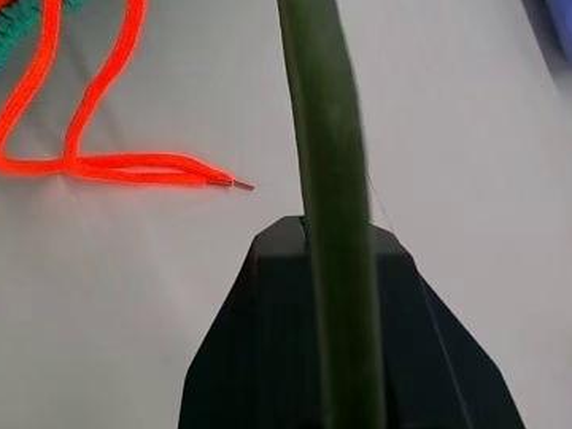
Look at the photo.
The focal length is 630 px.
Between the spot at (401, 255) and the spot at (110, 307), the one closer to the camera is the spot at (401, 255).
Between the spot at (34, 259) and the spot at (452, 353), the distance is 182 millimetres.
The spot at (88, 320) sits 226 millimetres from the camera.
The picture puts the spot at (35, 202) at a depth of 222 millimetres.
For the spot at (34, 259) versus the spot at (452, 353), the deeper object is the spot at (34, 259).
